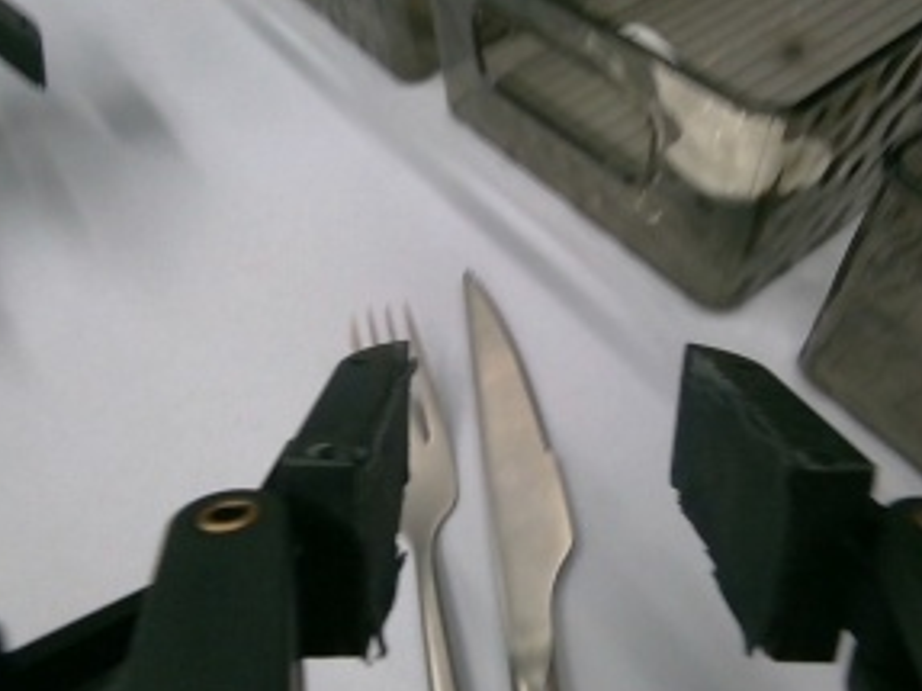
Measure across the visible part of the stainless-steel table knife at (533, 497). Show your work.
Physical span: about 2.0 cm
Edge pixels: (491, 503), (565, 494)
Span in the image = sqrt((565 - 491)^2 + (503 - 494)^2) = 75 px
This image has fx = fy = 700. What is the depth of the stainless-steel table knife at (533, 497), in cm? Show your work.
Depth = focal length * physical span / span in the image = 700 * 2.0 / 75 = 18.7 cm
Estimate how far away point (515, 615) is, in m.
0.171
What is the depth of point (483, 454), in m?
0.199
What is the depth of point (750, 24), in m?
0.303
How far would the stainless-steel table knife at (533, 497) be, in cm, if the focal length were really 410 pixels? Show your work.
Depth = focal length * physical span / span in the image = 410 * 2.0 / 75 = 10.9 cm
